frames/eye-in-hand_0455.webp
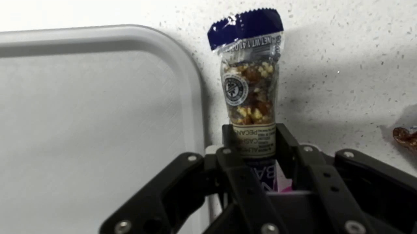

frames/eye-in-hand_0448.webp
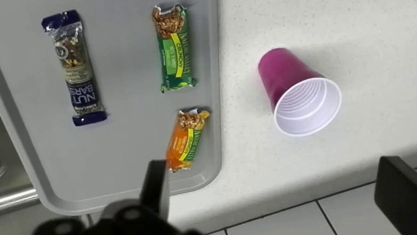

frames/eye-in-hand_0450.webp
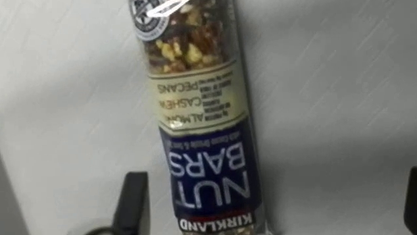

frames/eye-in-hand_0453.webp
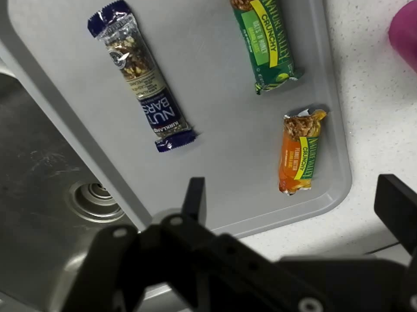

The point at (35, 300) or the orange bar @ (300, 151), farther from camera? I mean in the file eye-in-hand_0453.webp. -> The point at (35, 300), by depth.
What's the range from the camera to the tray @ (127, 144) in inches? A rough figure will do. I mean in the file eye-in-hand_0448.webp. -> Close to 24 in.
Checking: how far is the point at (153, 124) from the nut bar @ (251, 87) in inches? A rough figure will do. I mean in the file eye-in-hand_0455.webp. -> I'd say 5 in.
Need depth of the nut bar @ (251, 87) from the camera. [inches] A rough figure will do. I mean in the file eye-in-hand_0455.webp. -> The camera is 6 in from the nut bar @ (251, 87).
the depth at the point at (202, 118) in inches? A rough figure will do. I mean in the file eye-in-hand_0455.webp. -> Maybe 8 in.
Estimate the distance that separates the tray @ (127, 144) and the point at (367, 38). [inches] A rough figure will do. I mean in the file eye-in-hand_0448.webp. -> I get 16 in.
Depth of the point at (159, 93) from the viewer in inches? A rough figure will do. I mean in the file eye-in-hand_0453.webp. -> 13 in, roughly.
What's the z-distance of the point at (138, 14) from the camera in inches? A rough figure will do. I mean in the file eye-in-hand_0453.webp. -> Somewhere near 12 in.
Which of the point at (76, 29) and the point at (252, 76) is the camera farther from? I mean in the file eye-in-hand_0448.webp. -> I'd go with the point at (252, 76).
